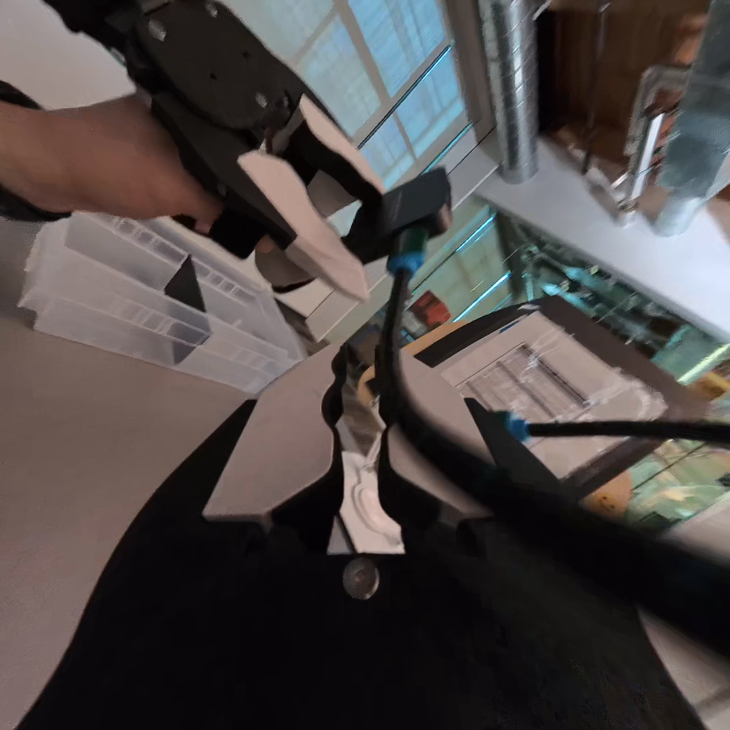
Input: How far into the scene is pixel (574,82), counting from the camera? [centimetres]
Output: 273.4 centimetres or so.
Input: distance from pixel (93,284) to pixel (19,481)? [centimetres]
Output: They're about 17.4 centimetres apart.
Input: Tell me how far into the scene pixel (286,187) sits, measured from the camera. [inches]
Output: 5.9 inches.
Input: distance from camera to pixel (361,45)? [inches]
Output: Looks like 92.3 inches.
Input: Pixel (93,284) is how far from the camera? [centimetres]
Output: That's 28.8 centimetres.
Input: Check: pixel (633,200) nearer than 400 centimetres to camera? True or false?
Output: True.
